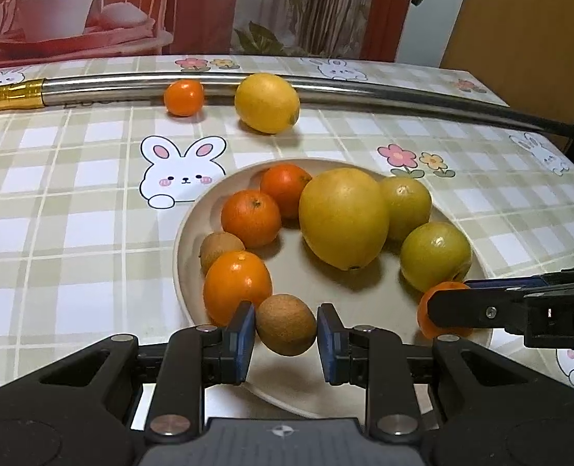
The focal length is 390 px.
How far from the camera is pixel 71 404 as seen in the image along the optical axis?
0.06 meters

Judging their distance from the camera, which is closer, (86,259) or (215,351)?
(215,351)

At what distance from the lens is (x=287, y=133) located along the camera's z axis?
336mm

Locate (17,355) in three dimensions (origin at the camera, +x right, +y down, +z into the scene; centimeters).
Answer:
(-13.5, 6.3, 15.4)

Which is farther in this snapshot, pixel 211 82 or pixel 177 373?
pixel 211 82

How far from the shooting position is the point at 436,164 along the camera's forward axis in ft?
1.13

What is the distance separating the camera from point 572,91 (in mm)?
502

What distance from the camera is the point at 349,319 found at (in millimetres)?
206

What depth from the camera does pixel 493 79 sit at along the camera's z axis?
1.916 feet

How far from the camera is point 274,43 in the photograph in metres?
0.65

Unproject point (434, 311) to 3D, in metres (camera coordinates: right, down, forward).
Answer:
(0.066, 0.036, 0.163)

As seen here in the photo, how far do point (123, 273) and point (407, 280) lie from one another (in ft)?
0.54

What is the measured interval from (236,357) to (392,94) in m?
0.37

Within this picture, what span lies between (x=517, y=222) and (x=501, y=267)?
7.3cm

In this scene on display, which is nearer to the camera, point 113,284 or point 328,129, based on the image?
point 113,284

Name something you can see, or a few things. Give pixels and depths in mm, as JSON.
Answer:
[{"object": "brown kiwi", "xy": [285, 325], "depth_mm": 131}, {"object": "checked tablecloth", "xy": [32, 231], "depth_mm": 209}, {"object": "beige plate", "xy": [187, 242], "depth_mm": 204}, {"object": "large yellow fruit", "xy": [343, 216], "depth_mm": 202}, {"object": "gold handle", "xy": [343, 91], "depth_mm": 377}, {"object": "lemon", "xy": [266, 104], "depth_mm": 300}]

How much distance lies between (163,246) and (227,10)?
0.52m

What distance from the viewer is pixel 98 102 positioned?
326 millimetres
